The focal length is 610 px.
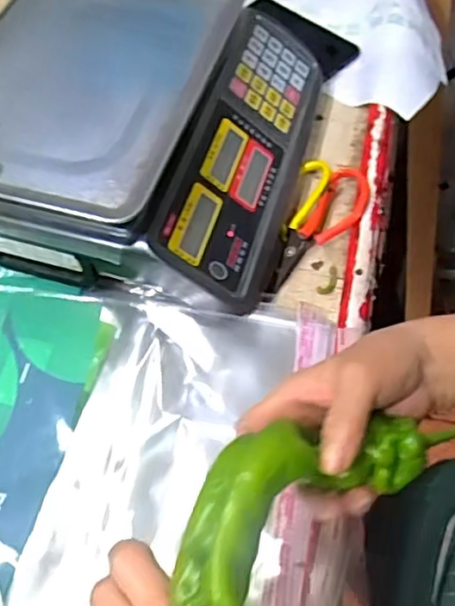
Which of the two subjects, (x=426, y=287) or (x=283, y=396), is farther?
(x=426, y=287)

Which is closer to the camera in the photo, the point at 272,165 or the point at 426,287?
the point at 272,165

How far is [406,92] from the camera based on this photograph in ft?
2.183

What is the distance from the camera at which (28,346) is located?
0.539m

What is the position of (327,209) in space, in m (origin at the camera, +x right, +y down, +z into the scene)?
(0.097, -0.092, 0.598)

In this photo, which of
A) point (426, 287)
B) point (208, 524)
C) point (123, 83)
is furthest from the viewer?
point (426, 287)

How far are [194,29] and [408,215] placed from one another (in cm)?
87.5

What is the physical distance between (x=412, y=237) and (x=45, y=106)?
1.008m

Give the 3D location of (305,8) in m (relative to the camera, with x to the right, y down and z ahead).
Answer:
(0.099, -0.373, 0.747)

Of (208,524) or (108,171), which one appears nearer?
(208,524)

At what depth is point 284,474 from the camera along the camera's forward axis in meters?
0.331

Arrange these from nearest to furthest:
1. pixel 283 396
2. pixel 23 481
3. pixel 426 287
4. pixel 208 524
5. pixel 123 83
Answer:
pixel 208 524
pixel 283 396
pixel 23 481
pixel 123 83
pixel 426 287

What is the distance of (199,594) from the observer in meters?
0.292

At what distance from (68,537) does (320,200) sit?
1.201 ft

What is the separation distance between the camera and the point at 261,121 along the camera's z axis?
0.585 meters

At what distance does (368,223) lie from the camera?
1.867 feet

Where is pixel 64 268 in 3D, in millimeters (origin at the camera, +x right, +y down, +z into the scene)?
(-144, -30, 533)

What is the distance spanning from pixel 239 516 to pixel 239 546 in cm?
1.3

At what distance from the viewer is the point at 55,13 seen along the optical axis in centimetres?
58.1

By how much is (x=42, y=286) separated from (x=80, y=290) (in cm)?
3.8

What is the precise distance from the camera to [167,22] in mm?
570

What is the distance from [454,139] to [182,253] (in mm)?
931

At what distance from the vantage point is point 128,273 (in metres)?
0.511
